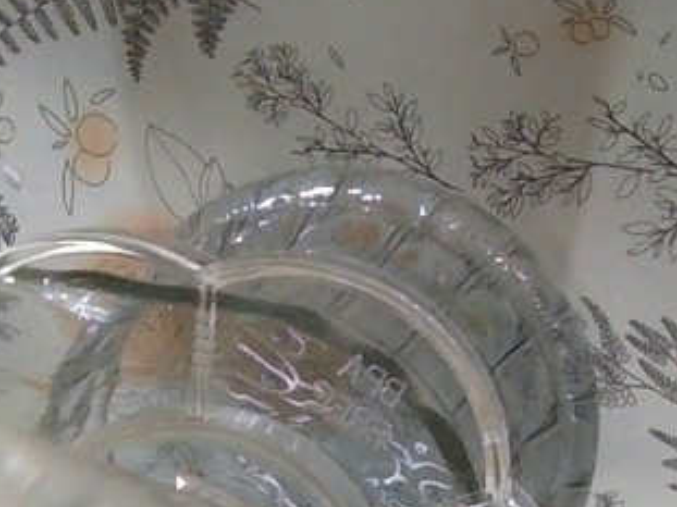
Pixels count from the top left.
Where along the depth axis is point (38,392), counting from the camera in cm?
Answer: Its depth is about 22.1cm.
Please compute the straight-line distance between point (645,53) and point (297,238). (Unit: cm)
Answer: Just about 9.0cm.
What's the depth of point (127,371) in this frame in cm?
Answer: Depth: 21.3cm.
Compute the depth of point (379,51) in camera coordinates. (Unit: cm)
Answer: I'd estimate 19.9cm.
